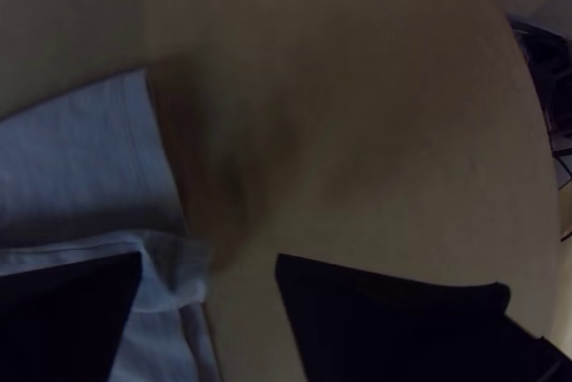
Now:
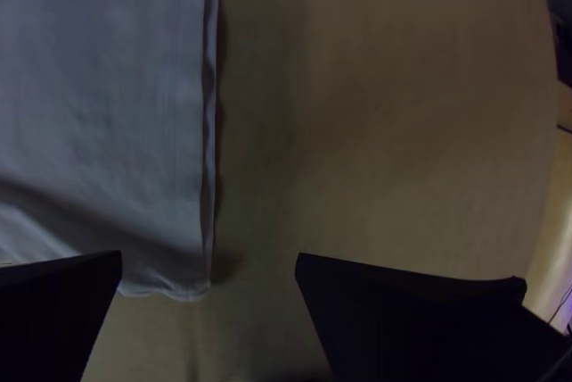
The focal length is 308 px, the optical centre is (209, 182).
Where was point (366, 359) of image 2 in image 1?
on the gripper
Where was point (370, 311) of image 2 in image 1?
on the gripper
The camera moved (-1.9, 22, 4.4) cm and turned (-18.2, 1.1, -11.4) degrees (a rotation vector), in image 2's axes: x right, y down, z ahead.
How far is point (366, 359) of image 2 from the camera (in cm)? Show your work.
Match in image 1: it moves with the camera, so can't triangulate
Estimated depth ≈ 6.4 cm
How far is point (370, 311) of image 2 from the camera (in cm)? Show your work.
Match in image 1: it moves with the camera, so can't triangulate
Estimated depth ≈ 6.5 cm
